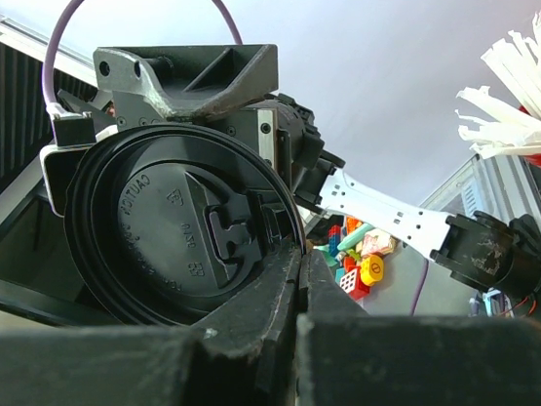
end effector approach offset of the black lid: 0.016 m
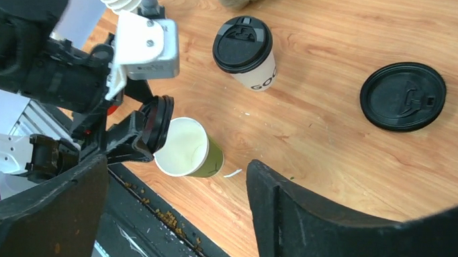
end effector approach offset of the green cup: 0.176 m
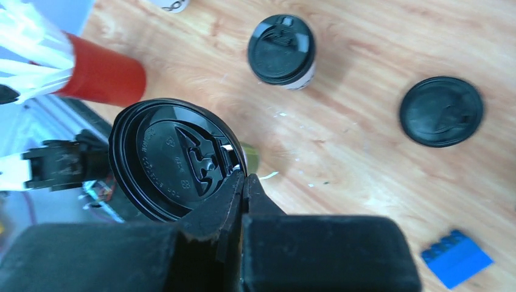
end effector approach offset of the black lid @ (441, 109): 0.173 m
